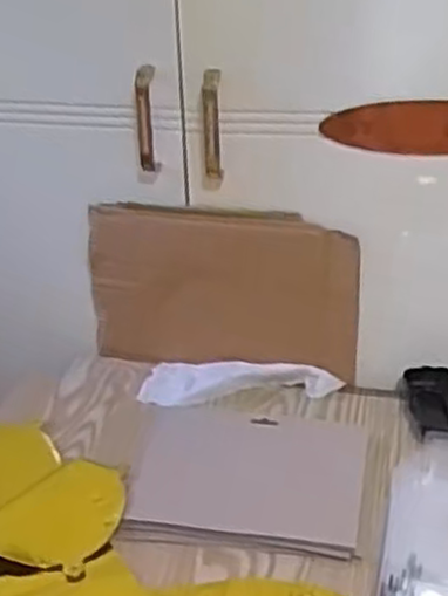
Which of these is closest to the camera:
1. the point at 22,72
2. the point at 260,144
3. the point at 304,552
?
the point at 304,552

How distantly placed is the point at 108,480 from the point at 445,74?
0.468 metres

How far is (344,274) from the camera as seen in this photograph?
87.9 cm

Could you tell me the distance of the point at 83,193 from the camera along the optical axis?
4.857 feet

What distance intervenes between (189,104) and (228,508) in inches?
15.04

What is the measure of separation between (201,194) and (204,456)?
0.842 feet

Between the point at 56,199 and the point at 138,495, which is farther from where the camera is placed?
the point at 56,199

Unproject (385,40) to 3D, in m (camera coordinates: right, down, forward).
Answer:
(0.144, -0.231, 0.784)

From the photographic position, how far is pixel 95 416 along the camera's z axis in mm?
878

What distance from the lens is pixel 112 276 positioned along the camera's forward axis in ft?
3.067

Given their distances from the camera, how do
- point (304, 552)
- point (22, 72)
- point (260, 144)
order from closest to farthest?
1. point (304, 552)
2. point (260, 144)
3. point (22, 72)

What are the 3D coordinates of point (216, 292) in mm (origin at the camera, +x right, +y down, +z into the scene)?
(-8, -6, 908)

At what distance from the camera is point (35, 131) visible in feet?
4.606

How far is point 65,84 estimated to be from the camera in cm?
144.6

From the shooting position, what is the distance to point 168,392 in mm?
896

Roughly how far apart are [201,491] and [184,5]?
17.29 inches

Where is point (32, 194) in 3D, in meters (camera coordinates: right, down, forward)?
(-0.307, -0.165, 1.407)

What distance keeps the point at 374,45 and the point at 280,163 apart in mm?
137

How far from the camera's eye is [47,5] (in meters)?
1.410

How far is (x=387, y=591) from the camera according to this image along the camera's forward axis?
643mm

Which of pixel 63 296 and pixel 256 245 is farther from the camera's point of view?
pixel 63 296

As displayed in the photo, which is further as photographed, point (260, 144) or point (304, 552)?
point (260, 144)

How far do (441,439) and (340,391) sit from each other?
5.31 inches
